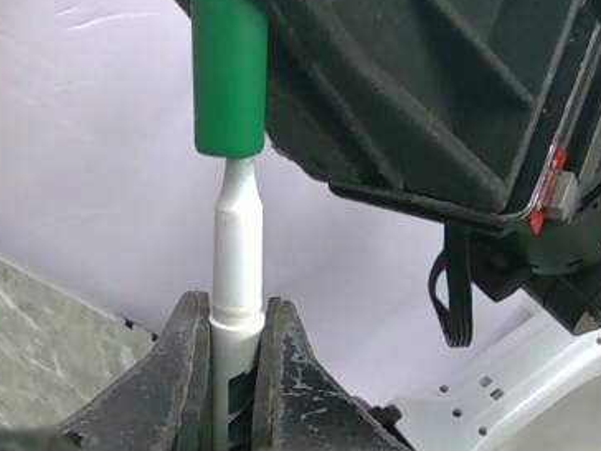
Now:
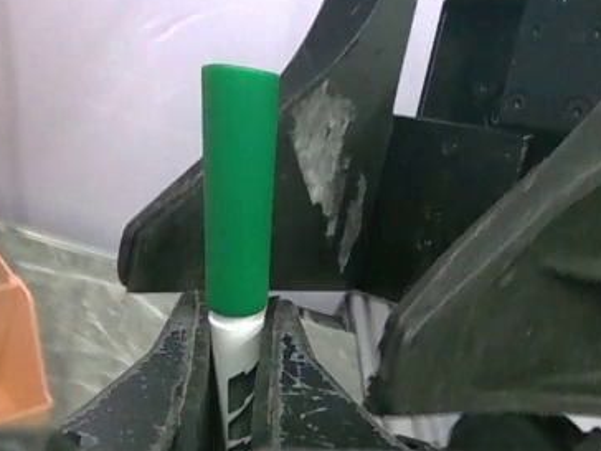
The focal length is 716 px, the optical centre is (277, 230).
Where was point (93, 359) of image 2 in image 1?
out of view
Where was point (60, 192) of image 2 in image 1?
out of view
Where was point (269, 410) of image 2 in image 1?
on the gripper
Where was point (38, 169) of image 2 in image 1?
out of view
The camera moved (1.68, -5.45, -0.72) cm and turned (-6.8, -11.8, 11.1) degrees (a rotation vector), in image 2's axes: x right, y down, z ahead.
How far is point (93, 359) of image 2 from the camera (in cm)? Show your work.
Match in image 1: out of view, so can't triangulate
Depth by eye: about 53.8 cm
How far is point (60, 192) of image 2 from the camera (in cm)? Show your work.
Match in image 1: out of view, so can't triangulate
Depth by eye: about 67.0 cm
